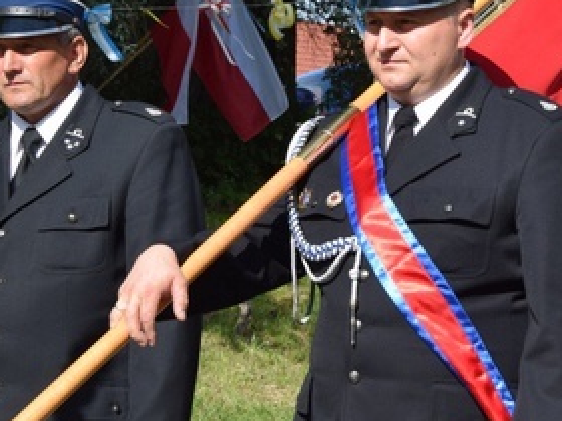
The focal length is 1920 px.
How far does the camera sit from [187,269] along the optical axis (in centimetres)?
440

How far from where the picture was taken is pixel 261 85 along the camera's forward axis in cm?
1587

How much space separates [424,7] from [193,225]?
846 millimetres

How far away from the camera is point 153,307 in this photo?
4.13 metres

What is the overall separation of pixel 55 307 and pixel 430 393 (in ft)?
3.28

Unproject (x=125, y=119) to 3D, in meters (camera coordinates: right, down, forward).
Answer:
(-0.38, -0.23, 4.77)

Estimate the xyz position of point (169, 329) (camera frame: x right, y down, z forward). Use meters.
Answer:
(-0.26, 0.28, 4.52)

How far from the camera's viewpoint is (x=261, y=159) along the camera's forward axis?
73.8ft

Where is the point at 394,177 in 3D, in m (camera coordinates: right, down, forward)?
(0.25, -0.07, 4.22)

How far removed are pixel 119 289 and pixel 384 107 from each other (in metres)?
0.78

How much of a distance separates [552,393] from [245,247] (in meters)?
0.99

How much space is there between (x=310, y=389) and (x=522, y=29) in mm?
1705

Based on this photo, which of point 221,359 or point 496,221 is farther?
point 221,359

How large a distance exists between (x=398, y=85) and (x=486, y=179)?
0.98ft

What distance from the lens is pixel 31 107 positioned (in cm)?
473

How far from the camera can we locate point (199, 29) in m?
16.1

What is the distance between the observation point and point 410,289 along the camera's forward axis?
13.5 feet

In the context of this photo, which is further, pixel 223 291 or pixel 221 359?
pixel 221 359

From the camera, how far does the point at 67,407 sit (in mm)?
4578

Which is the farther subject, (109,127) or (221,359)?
(221,359)

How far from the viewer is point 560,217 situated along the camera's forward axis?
3989mm
